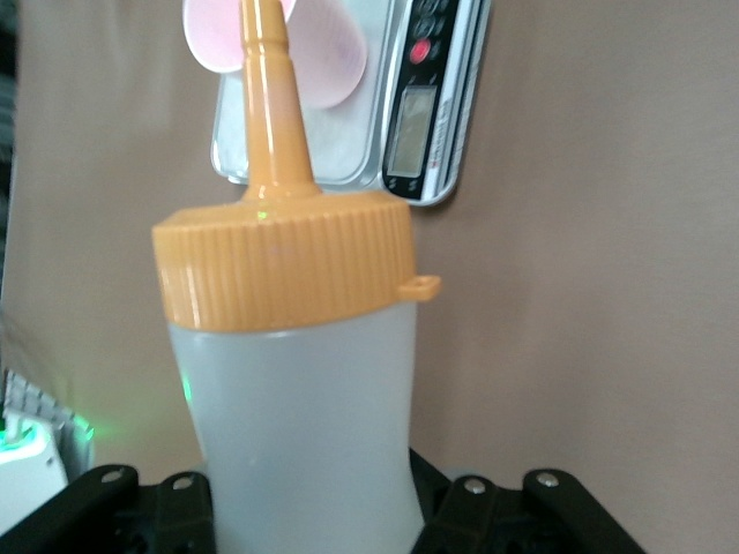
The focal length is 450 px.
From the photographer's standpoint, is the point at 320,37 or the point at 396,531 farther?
the point at 320,37

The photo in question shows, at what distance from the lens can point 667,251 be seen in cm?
22.9

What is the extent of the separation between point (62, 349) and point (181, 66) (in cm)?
36.3

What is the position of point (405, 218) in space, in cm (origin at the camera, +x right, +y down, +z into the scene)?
(0.6, -1.1, 8.4)

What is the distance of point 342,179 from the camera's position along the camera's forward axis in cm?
29.0

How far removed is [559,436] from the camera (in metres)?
0.254

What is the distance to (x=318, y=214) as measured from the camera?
0.071m

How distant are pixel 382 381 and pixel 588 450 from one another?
211 millimetres

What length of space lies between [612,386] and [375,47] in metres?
0.247

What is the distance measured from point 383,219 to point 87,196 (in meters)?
0.555

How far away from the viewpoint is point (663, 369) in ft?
0.751

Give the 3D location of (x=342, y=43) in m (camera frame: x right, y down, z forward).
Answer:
(-0.017, -0.137, 0.257)

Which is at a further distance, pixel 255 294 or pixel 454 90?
pixel 454 90

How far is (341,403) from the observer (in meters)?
0.082

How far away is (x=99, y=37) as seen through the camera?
0.506 metres

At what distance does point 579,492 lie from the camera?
0.097 m

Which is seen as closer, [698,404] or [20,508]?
[698,404]

